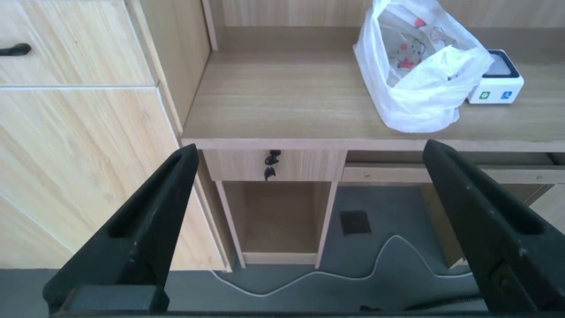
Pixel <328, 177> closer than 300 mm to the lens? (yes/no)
No.

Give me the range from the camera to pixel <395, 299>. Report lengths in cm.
Around 101.3 cm.

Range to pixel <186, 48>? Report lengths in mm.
Depth: 568 mm.

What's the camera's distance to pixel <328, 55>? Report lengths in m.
0.730 m.

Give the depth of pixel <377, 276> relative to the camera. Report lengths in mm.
Approximately 1056 mm.

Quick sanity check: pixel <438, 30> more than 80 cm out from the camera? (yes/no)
No.

